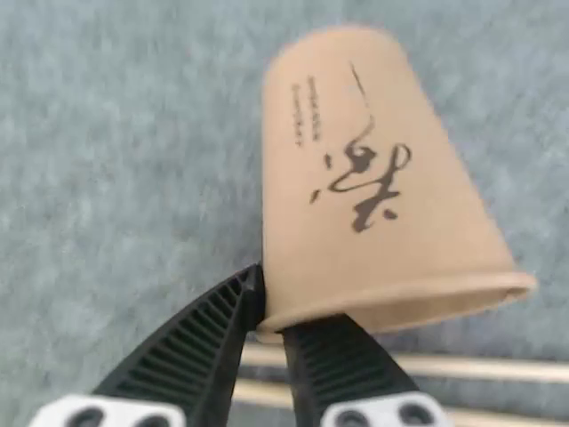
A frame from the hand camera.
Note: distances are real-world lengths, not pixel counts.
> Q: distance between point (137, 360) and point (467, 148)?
0.155 meters
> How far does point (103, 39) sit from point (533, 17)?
0.208 meters
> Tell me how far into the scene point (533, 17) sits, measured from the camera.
0.203 meters
